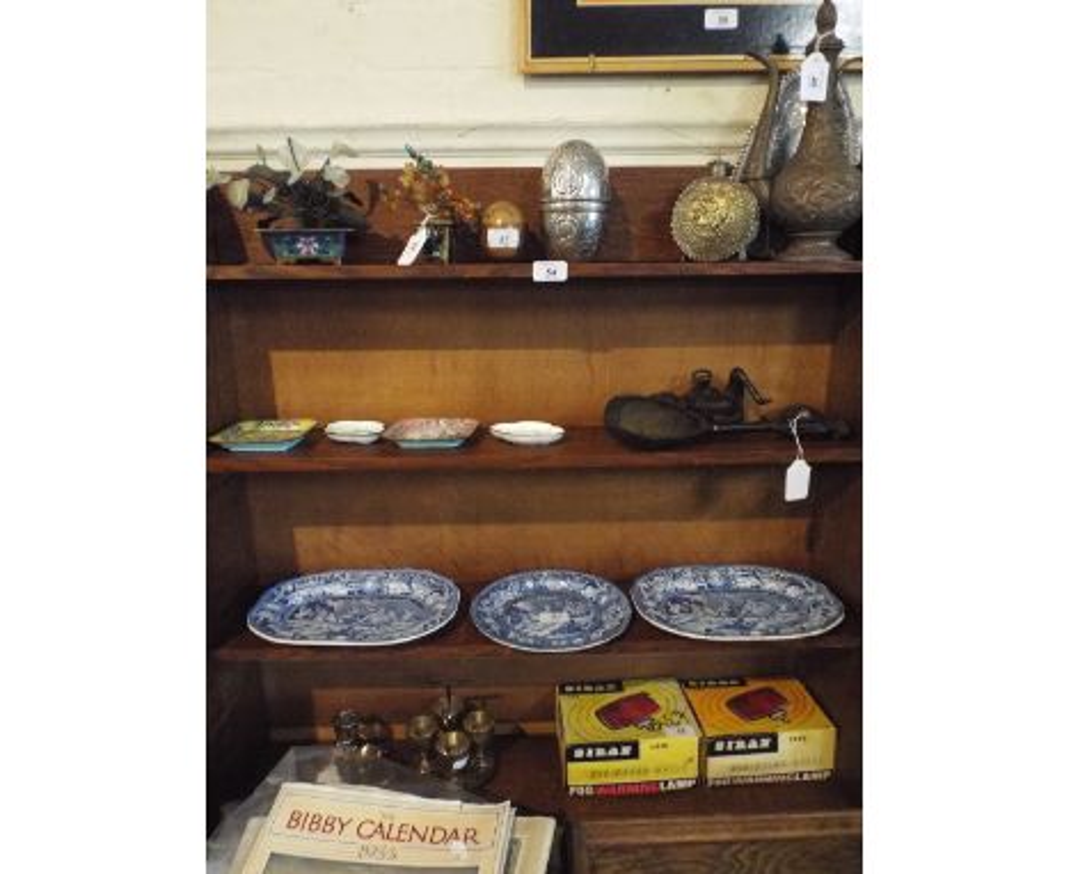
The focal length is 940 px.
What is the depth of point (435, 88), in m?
1.321
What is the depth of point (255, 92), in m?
1.323
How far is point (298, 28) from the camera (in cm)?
131.1
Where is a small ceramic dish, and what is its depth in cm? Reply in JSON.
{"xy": [264, 435], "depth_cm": 124.0}
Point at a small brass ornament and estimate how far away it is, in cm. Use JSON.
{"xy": [715, 216], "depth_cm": 118.4}
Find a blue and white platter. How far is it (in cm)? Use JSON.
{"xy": [735, 602], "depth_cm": 133.6}
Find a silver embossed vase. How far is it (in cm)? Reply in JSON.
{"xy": [575, 200], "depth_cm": 118.9}
